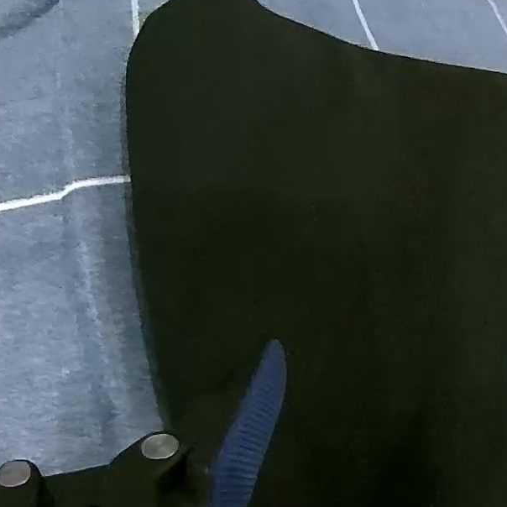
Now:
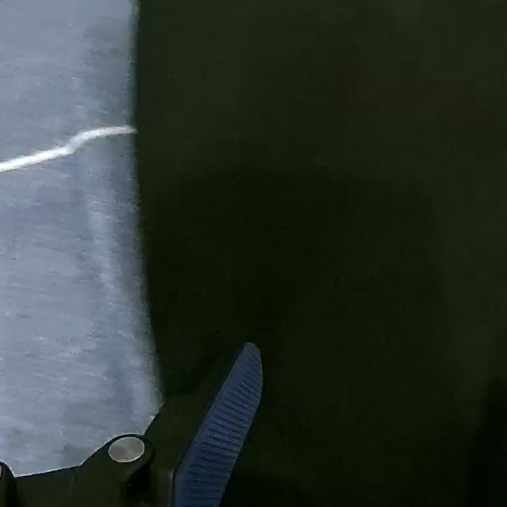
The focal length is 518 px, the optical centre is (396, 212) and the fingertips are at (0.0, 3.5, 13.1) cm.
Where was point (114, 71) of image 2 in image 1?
[102, 125]
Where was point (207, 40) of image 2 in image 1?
[187, 105]
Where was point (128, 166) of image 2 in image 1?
[116, 211]
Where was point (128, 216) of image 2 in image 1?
[114, 258]
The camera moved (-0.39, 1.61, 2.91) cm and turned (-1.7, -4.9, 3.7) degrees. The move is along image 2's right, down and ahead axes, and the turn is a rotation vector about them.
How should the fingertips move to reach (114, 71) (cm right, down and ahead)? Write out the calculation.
In image 1: (102, 125)
Lens distortion: too large to triangulate
Depth by eye ~ 15.4 cm
Right of the camera ~ -9.7 cm
Down from the camera ~ -4.8 cm
Offset = (right, down, depth) - fingertips = (-9.7, -4.8, 15.4) - (0.0, 3.5, 13.1) = (-9.7, -8.3, 2.3) cm
Between the fingers? no
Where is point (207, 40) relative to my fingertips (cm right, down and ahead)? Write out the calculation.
In image 1: (187, 105)
Lens distortion: too large to triangulate
Depth by eye ~ 16.5 cm
Right of the camera ~ -6.6 cm
Down from the camera ~ -6.0 cm
Offset = (right, down, depth) - fingertips = (-6.6, -6.0, 16.5) - (0.0, 3.5, 13.1) = (-6.6, -9.5, 3.4) cm
Between the fingers? no
